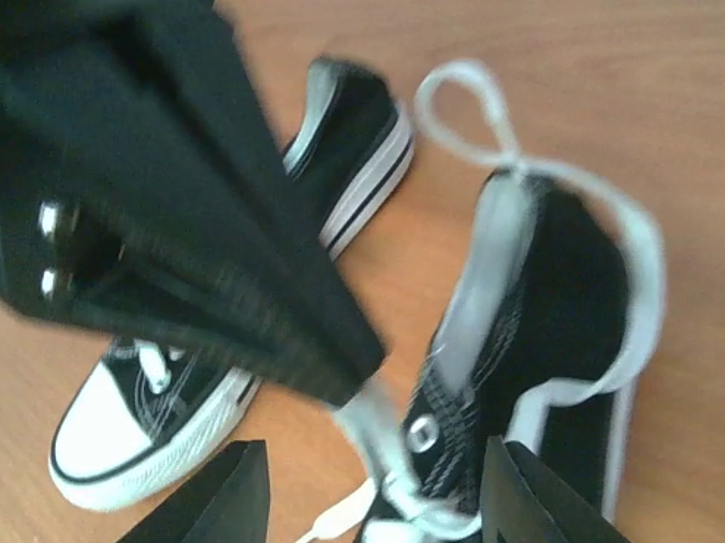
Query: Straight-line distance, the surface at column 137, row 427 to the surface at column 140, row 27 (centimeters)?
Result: 20.1 centimeters
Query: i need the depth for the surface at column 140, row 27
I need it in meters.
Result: 0.103 meters
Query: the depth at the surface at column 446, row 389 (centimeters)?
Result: 17.8 centimeters
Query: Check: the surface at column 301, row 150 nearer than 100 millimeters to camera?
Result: no
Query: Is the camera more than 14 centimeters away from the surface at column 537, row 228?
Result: yes
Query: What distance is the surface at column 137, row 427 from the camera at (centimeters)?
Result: 25.7 centimeters
